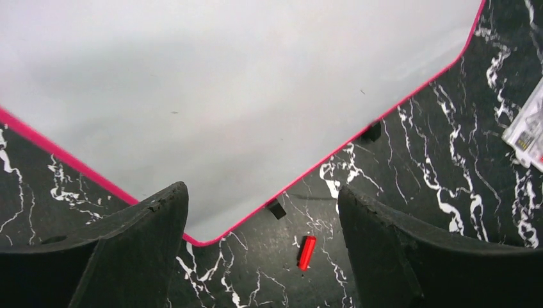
> What is the distance between the camera and pixel (136, 132)?
a) 17.3cm
b) 11.5cm
c) 26.2cm
a) 17.3cm
> What is the distance between the camera and pixel (61, 29)?
a) 12.2cm
b) 7.6cm
a) 12.2cm
> What is the distance between the camera and pixel (150, 262)?
a) 15.9cm
b) 10.0cm
b) 10.0cm
> What is the distance between the camera and pixel (218, 271)?
a) 33.9cm
b) 20.7cm
c) 55.5cm
a) 33.9cm
